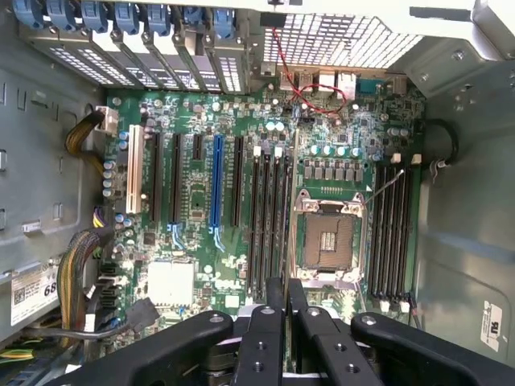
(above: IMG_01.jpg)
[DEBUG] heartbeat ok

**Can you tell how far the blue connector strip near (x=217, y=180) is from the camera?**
12 in

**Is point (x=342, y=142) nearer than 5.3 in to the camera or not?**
no

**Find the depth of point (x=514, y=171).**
8 in

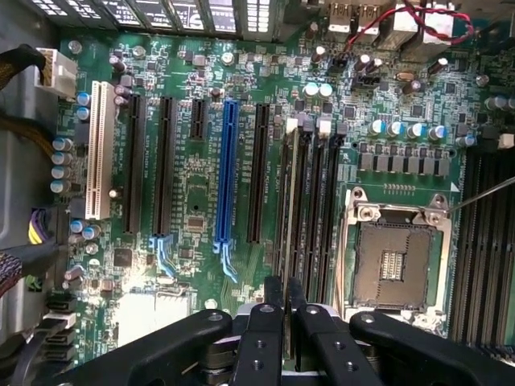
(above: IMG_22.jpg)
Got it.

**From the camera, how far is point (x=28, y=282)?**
7 in

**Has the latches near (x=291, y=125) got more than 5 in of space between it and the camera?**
yes

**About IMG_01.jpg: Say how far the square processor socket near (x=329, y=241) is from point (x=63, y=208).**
10 in

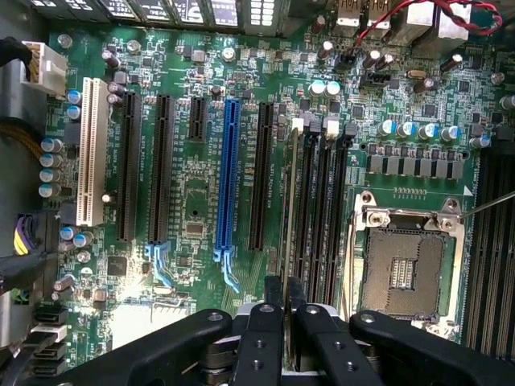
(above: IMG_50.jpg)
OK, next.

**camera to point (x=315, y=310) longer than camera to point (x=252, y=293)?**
no

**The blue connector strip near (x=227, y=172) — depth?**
8 in

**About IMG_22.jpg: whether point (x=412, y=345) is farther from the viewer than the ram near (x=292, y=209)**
no

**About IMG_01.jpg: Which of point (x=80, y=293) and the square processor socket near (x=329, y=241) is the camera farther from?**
the square processor socket near (x=329, y=241)

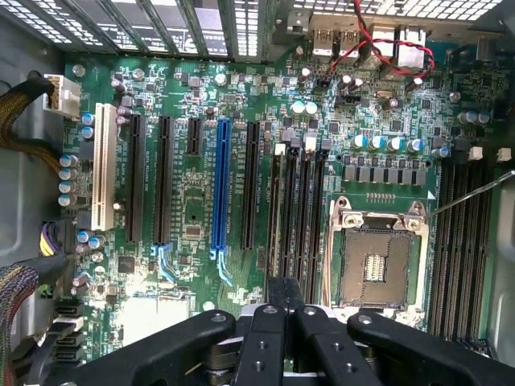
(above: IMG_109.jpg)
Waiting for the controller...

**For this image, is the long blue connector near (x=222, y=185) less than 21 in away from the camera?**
yes

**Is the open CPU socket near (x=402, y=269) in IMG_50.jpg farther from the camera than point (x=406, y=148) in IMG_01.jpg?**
no

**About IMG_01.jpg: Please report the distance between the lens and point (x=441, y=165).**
11 in

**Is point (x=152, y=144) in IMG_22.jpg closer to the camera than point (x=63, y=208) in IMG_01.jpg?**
yes

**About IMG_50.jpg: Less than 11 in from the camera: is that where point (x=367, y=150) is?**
yes

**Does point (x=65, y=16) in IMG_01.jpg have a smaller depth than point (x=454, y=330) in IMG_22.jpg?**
yes

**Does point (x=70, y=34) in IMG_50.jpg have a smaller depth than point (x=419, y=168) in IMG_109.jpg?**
yes

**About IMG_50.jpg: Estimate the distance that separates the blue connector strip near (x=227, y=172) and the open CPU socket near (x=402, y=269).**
5 in

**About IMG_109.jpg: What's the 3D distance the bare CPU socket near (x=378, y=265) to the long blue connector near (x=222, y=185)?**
5 in

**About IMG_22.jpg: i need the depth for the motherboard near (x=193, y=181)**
8 in

